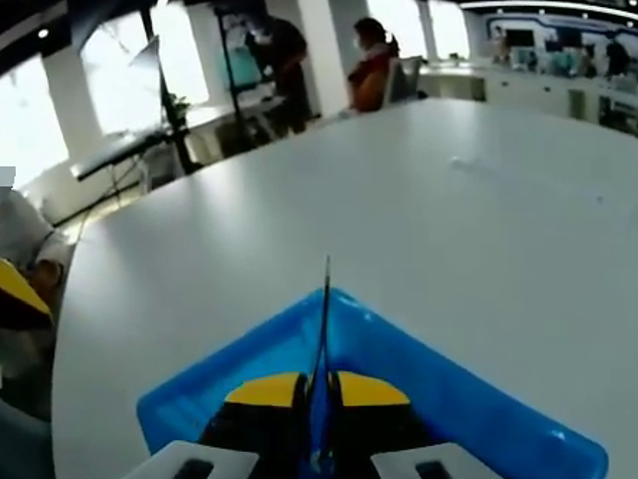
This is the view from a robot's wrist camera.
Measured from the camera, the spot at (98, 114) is 287.3 cm away.
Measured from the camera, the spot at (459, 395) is 10.9 cm away.
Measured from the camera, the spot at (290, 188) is 44.3 cm away.
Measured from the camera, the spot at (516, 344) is 15.7 cm away.
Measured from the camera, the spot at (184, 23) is 296.1 cm away.
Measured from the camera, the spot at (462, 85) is 249.7 cm away.
